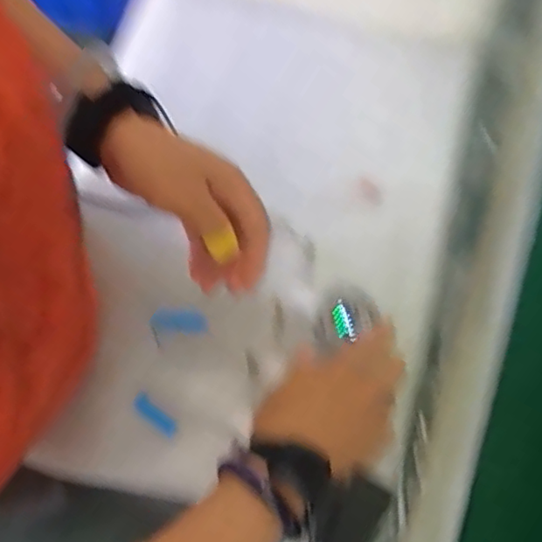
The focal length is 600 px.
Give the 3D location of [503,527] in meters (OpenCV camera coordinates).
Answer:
(0.318, 0.354, 0.795)

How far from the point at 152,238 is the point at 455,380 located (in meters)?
0.312

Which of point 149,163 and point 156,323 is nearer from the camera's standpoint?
point 149,163

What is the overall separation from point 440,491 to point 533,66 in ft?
1.485

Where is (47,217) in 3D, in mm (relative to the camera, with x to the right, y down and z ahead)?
(-112, -25, 303)

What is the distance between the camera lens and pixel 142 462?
1.707 ft

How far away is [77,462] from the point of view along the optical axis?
52.3 cm

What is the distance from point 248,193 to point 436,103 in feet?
1.052

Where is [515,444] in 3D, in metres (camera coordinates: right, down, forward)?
(0.329, 0.237, 0.790)

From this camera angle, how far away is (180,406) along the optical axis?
53.0cm

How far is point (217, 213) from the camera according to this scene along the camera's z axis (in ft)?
1.312

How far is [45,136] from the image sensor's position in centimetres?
30.1

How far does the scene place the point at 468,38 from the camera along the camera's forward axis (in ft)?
2.139

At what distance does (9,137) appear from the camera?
278 millimetres

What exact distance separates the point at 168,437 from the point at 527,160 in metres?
0.449

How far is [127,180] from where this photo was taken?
0.409 m

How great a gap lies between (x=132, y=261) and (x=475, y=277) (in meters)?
0.327

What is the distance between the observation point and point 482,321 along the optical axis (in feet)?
1.820

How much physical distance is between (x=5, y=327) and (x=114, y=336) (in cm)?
27.6
